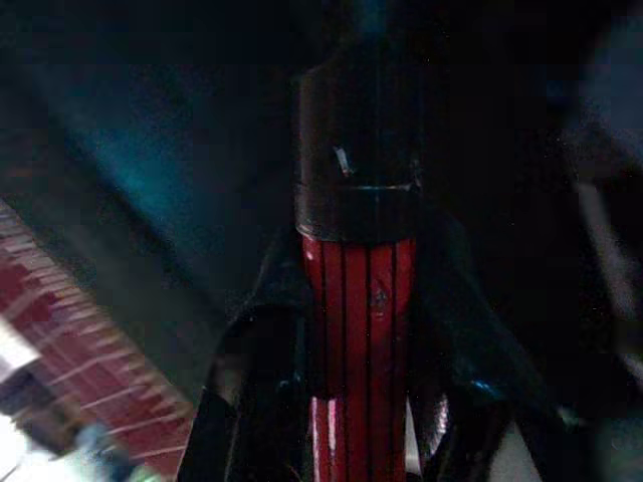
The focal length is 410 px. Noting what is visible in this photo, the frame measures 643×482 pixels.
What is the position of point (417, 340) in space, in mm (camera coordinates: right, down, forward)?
(16, 18, 71)

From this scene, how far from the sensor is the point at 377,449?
0.081 metres

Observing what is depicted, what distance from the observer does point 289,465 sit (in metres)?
0.063

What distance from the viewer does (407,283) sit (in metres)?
0.070

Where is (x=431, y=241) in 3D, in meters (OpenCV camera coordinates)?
(0.020, 0.000, 0.077)

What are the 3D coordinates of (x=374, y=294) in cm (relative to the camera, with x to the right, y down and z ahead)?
(0.8, 0.9, 6.8)

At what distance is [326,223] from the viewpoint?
67 millimetres

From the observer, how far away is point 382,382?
7.6cm

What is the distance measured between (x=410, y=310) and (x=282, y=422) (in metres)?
0.028

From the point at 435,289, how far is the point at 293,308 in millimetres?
23

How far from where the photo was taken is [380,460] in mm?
82

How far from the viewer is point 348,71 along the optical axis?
0.061m

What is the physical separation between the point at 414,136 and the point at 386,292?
0.084 feet

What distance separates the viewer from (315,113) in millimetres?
64

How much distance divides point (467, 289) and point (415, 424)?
2.8cm

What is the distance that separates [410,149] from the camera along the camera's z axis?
0.064 m
